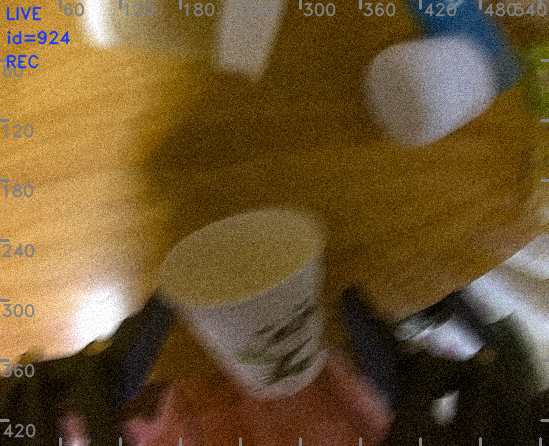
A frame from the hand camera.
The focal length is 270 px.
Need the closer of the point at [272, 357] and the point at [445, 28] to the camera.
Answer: The closer one is the point at [272, 357].
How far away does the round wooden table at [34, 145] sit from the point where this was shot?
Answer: That's 0.104 metres.
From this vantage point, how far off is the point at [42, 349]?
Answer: Somewhere near 0.127 metres.
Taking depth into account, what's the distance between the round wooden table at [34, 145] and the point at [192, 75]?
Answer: Just about 0.102 metres.
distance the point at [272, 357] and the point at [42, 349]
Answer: 0.177 metres
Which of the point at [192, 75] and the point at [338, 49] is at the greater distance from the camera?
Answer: The point at [338, 49], by depth.
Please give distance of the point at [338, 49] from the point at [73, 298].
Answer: I get 0.234 metres.
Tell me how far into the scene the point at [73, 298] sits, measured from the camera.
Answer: Around 0.130 metres.
